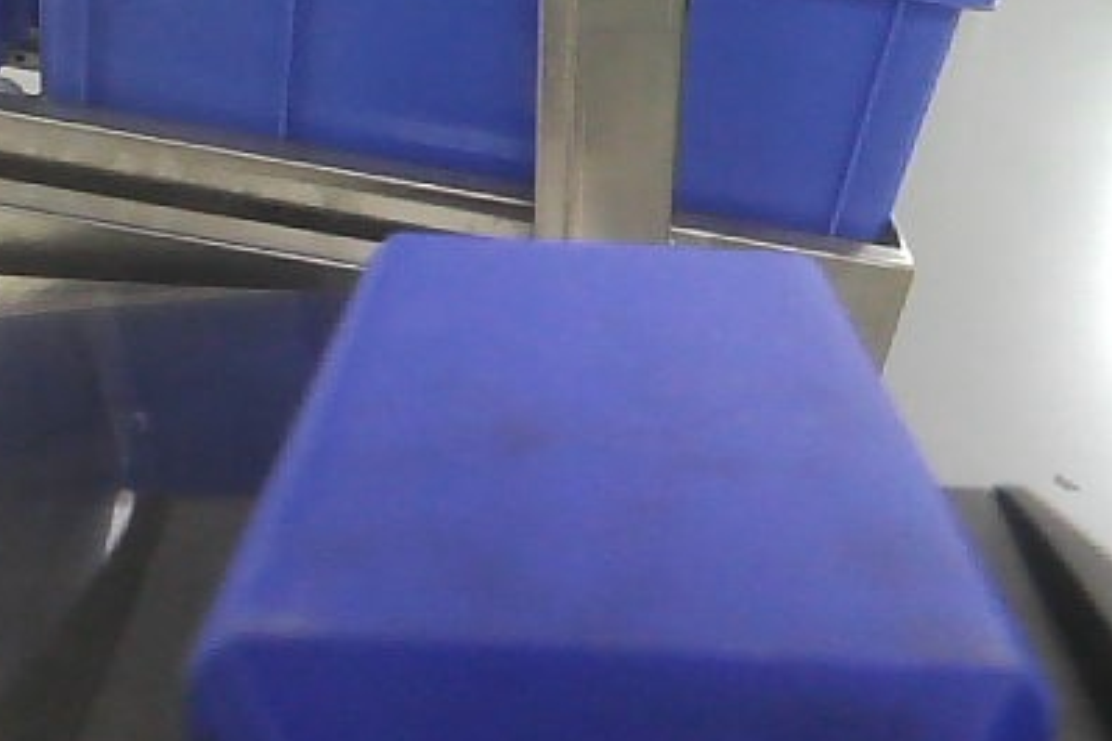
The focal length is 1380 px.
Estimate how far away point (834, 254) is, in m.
0.677
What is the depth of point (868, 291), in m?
0.683
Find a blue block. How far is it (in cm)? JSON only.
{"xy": [611, 619], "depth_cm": 7.2}
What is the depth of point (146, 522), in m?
0.104
